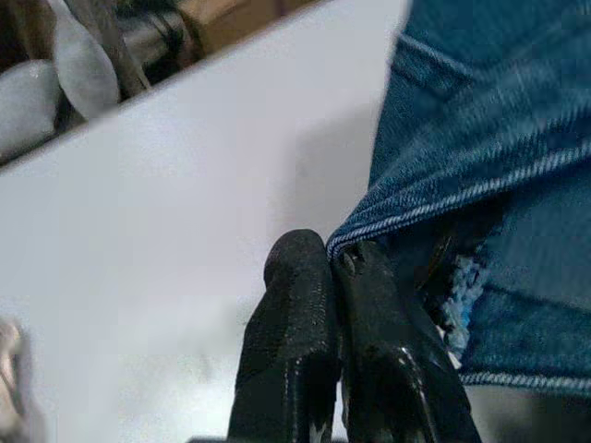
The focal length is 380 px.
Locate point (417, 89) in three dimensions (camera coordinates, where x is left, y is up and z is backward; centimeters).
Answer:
(-4.0, 4.8, -12.7)

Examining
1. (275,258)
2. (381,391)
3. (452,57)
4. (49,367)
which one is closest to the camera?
(381,391)

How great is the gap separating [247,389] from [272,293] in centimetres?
1.9

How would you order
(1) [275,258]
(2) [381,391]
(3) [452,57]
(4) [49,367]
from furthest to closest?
(4) [49,367] → (3) [452,57] → (1) [275,258] → (2) [381,391]

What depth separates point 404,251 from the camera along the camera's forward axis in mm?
107

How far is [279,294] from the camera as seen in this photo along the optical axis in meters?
0.071

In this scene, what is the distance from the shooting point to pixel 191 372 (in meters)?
0.241

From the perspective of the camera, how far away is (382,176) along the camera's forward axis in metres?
0.107

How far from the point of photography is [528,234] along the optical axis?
0.098 m

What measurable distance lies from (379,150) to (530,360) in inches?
3.27

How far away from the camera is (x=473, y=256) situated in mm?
99

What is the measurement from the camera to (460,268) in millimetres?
100

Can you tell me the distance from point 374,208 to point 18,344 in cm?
29.0

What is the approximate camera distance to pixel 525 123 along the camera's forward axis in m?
0.085

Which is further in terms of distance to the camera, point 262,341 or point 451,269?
point 451,269

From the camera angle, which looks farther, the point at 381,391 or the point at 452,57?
the point at 452,57

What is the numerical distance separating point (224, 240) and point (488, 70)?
0.768 ft

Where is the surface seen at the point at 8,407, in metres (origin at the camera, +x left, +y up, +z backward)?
(0.174, -0.106, -0.222)

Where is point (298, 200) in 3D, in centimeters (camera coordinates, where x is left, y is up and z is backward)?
(0.2, 2.2, -30.3)

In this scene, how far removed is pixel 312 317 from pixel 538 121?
0.223ft

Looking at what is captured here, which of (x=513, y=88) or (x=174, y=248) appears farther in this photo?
(x=174, y=248)

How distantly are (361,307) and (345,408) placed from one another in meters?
0.018

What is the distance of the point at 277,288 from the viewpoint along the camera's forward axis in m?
0.074
